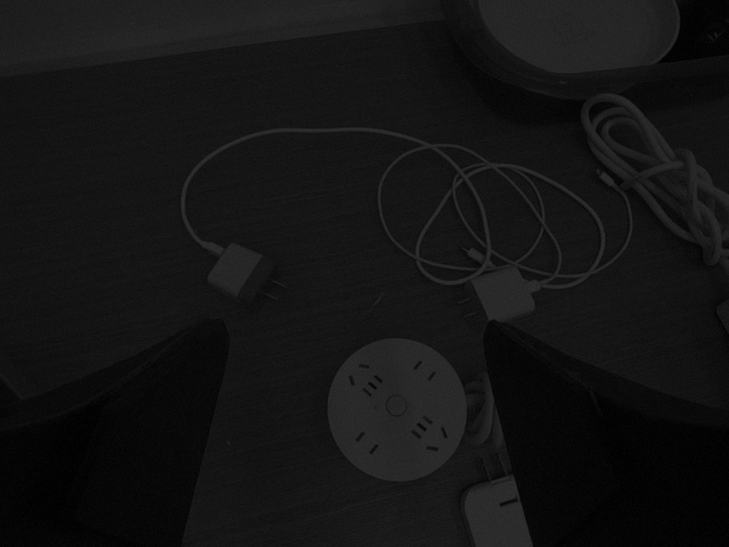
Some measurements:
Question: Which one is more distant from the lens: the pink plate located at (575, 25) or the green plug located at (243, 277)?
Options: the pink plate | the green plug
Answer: the pink plate

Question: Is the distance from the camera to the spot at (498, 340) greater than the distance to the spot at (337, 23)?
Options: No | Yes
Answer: No

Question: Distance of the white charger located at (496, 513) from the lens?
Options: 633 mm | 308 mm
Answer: 308 mm

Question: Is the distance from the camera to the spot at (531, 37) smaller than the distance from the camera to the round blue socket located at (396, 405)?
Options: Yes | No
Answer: No

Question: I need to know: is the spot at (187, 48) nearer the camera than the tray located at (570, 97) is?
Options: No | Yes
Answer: No

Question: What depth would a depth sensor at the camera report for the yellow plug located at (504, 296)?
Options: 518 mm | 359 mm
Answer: 359 mm

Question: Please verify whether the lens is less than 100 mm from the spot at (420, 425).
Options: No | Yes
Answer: No

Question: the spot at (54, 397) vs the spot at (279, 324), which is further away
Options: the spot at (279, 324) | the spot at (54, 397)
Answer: the spot at (279, 324)

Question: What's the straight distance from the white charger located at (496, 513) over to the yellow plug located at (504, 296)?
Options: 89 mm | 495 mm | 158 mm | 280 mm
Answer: 158 mm

